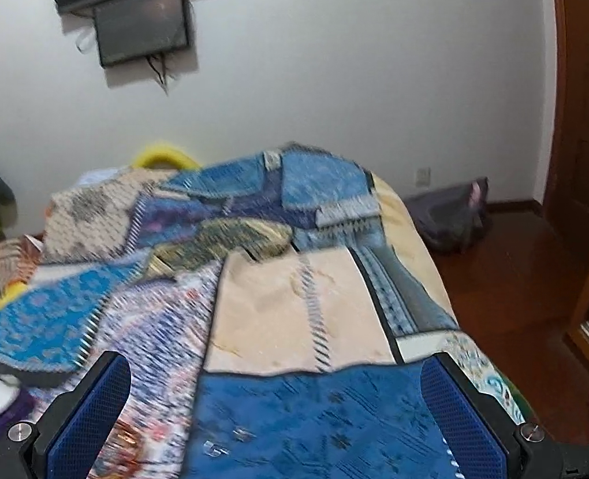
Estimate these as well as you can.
Q: How far does the jewelry seen at (122,445) sit from the spot at (386,269)?
A. 34 centimeters
B. 19 centimeters
A: A. 34 centimeters
Q: How much more distant than the spot at (213,435) is the spot at (552,306)?
A. 100 centimeters
B. 170 centimeters
A: A. 100 centimeters
Q: Camera-to-jewelry seen at (122,445) range?
A. 98 centimeters
B. 45 centimeters
C. 21 centimeters
D. 9 centimeters
A: C. 21 centimeters
